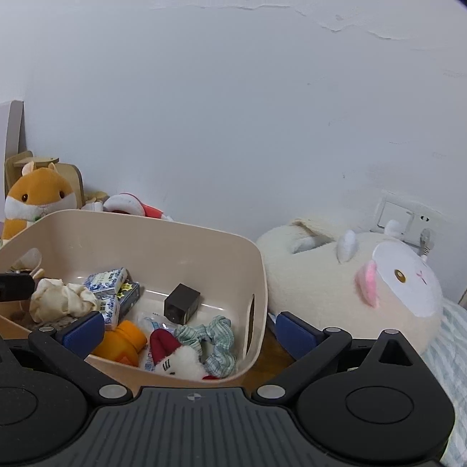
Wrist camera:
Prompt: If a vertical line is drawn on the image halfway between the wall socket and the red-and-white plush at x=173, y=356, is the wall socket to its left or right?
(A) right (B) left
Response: A

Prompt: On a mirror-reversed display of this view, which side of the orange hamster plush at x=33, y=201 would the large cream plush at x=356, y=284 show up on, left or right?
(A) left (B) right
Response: A

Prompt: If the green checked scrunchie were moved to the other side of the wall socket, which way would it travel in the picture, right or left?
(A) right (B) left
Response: A

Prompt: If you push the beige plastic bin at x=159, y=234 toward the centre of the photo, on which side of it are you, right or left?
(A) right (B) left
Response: B

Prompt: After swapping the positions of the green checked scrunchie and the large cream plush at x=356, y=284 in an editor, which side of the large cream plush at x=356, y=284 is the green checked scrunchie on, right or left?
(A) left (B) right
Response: B

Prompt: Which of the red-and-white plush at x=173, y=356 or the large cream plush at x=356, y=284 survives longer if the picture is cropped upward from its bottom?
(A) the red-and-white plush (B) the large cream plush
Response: B

